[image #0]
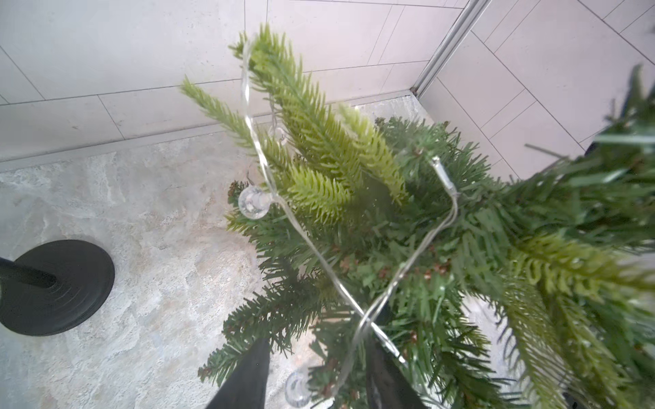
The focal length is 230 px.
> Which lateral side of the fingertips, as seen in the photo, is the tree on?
Right.
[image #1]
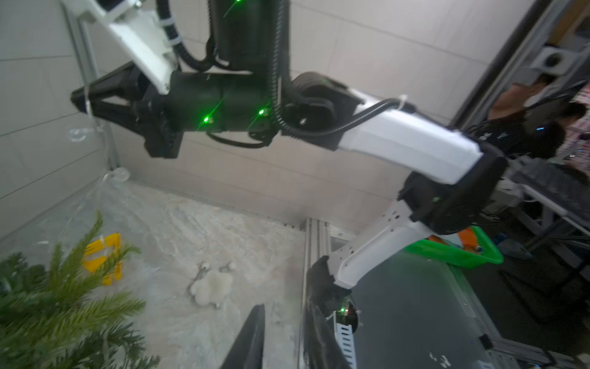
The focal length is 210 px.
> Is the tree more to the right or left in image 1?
Left.
